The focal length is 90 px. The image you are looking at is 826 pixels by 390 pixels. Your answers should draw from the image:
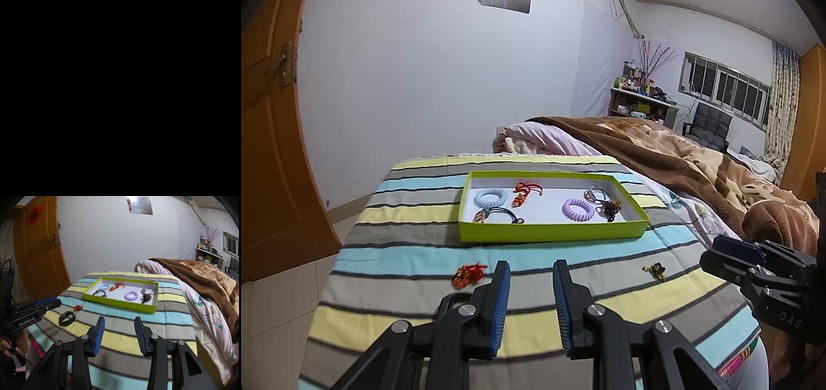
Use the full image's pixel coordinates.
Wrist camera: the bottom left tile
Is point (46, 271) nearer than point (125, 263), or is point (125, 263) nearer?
point (46, 271)

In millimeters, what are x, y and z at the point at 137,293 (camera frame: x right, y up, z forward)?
(77, 12, 363)

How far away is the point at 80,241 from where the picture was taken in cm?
110.0

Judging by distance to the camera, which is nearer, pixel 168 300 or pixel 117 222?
pixel 168 300

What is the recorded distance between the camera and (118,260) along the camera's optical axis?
4.494ft

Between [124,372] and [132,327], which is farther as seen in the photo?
[132,327]

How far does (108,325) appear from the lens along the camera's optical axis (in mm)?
250

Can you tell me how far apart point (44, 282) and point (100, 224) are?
1174 millimetres

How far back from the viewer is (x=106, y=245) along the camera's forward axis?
1206 millimetres

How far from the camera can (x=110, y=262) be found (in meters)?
1.370

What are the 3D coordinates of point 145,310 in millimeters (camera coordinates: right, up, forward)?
(79, -42, 267)

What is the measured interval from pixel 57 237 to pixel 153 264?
1.066 metres

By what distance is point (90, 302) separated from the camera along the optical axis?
34.4cm

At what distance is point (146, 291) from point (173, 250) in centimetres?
164.9

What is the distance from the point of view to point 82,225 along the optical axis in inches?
38.02

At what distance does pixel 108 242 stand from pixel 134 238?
40.4 cm

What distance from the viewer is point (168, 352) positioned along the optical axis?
0.208ft
